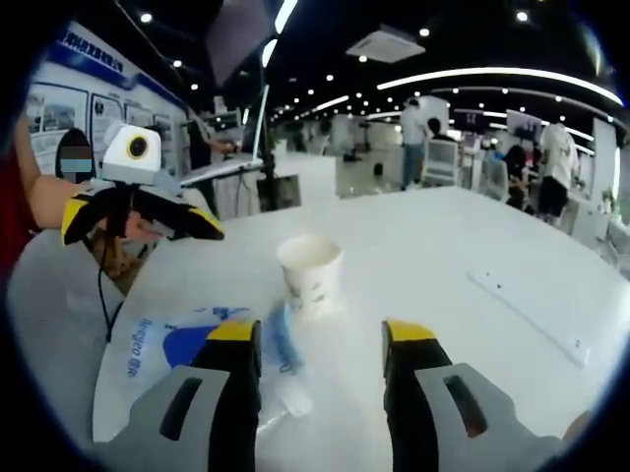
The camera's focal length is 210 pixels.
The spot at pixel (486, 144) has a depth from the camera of 231.2 centimetres.
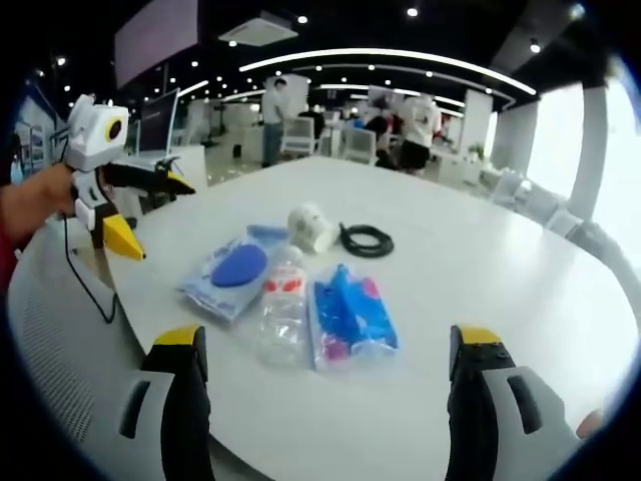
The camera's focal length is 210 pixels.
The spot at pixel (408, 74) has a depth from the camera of 396.3 centimetres.
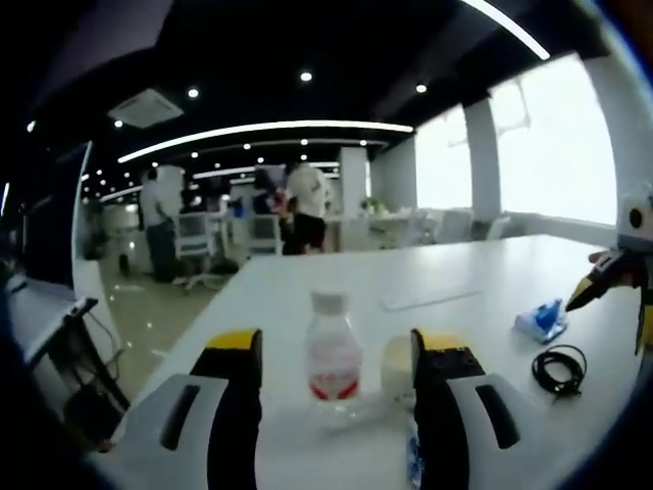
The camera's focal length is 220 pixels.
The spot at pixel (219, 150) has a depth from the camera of 459.9 centimetres.
